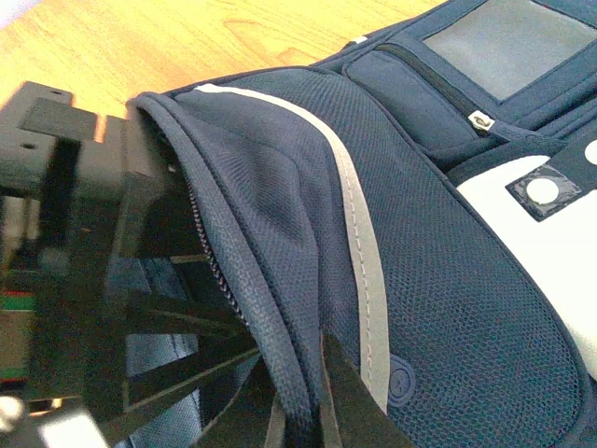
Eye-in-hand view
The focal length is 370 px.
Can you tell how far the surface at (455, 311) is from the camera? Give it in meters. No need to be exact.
0.15
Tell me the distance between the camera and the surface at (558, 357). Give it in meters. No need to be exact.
0.15
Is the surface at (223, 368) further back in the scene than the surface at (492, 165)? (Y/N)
N
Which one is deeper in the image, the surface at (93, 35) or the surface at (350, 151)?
surface at (93, 35)
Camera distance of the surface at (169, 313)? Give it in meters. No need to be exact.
0.13
